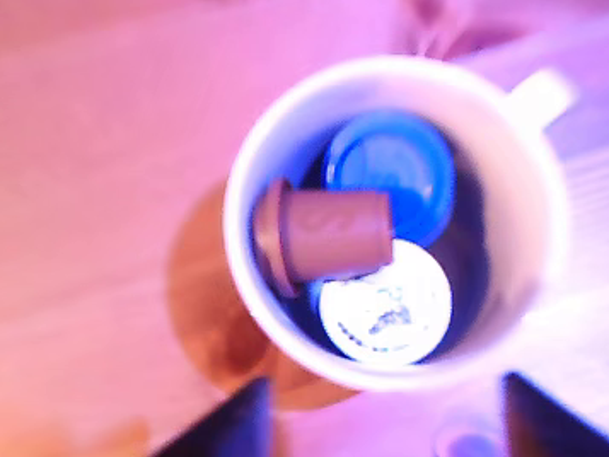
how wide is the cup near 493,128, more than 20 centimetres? Nope
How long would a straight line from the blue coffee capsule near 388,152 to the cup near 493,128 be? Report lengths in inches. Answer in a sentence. The distance of the blue coffee capsule near 388,152 from the cup near 493,128 is about 1.1 inches.
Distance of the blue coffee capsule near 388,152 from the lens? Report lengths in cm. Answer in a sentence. Along the camera's viewing axis, the blue coffee capsule near 388,152 is 20.8 centimetres out.
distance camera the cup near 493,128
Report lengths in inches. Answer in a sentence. From where the picture was taken, the cup near 493,128 is about 7.9 inches away.
